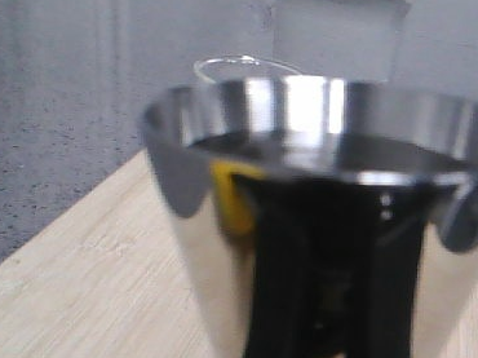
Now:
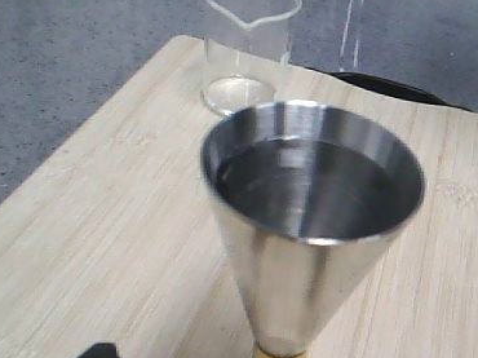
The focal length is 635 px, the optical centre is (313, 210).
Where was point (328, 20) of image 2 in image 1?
hidden
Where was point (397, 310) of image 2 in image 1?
out of view
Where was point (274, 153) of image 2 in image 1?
moved
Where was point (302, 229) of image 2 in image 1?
moved
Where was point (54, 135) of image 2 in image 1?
[8, 246]
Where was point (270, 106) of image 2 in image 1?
moved
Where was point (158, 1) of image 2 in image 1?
[142, 108]
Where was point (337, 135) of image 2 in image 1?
moved
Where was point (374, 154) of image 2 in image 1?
moved
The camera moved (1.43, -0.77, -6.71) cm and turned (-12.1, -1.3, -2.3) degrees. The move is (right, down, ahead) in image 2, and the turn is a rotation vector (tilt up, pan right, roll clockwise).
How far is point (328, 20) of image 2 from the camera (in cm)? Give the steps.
Match in image 1: hidden, so can't triangulate
Depth ~ 50.5 cm
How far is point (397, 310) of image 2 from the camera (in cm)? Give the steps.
Match in image 1: out of view, so can't triangulate
Depth ~ 26.2 cm
